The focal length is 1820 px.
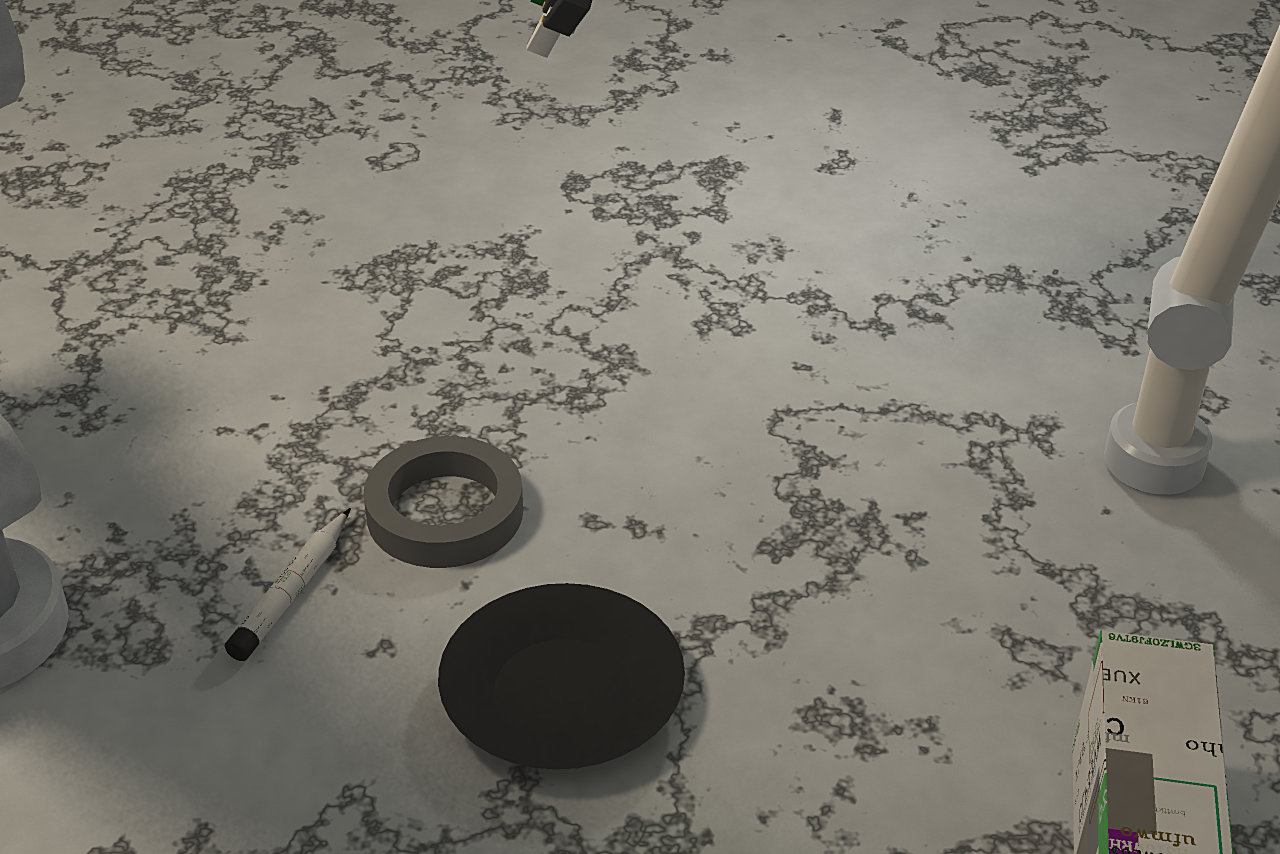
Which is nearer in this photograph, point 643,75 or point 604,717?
point 604,717

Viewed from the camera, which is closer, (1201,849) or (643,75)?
(1201,849)

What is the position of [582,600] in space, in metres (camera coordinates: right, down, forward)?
(-0.038, 0.114, 1.192)

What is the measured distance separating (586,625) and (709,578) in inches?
3.84

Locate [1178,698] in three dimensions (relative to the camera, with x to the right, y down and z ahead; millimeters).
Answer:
(301, 152, 1015)

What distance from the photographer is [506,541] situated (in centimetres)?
125.4

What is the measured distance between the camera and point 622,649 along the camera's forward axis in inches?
46.15

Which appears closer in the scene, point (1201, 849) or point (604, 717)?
point (1201, 849)

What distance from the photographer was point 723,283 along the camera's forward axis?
4.879 feet

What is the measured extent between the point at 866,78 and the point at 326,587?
80.2cm

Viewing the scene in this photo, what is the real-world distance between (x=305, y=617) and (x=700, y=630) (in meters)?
0.261

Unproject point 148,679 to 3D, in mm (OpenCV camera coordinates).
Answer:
(-314, 161, 1161)

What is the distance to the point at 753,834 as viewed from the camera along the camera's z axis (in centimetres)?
107.1

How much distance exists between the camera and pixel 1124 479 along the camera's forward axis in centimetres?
129.7

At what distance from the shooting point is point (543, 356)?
4.638ft

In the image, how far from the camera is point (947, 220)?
1557 millimetres

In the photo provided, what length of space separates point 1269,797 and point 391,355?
712 mm

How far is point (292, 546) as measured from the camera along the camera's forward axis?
4.112ft

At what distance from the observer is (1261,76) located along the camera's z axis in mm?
1105

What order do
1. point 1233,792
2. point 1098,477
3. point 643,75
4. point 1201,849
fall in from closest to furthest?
point 1201,849 < point 1233,792 < point 1098,477 < point 643,75

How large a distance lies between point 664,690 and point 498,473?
0.735ft

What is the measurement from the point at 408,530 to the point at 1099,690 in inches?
18.47

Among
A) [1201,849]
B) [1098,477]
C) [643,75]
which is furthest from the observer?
[643,75]
